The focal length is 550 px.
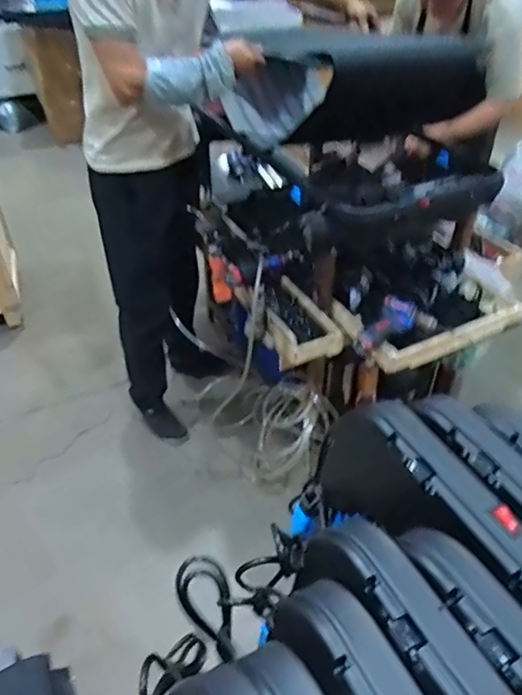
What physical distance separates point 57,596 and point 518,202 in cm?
250.7

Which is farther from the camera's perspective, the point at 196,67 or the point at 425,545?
the point at 196,67

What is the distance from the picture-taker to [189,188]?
1.558 metres

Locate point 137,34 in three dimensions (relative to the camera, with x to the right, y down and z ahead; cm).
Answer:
(-26.6, -67.8, 117.9)

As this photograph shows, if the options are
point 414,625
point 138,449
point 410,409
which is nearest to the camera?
point 414,625

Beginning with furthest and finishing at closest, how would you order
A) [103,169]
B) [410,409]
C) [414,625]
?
[103,169], [410,409], [414,625]

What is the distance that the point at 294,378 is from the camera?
1.705m

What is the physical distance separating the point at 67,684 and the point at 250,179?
165.8cm

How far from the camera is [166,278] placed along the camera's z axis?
1.765 metres

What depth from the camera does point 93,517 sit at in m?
1.720

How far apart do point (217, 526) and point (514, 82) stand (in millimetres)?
1648

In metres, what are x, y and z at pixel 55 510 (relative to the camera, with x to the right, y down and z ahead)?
(-0.643, 0.512, 1.707)

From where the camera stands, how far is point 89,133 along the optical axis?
4.380 feet

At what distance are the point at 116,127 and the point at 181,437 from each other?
3.288 feet

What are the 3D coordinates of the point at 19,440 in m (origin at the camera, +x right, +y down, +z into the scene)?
(-0.834, 0.323, 1.880)

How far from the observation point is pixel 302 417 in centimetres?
155.7

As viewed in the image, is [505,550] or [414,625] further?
[505,550]

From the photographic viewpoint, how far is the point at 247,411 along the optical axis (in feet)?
6.175

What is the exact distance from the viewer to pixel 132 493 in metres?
1.753

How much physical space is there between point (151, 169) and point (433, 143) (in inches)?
35.44

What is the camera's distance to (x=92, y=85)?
1.394 metres

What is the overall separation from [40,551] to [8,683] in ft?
2.101

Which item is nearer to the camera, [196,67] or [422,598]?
[422,598]
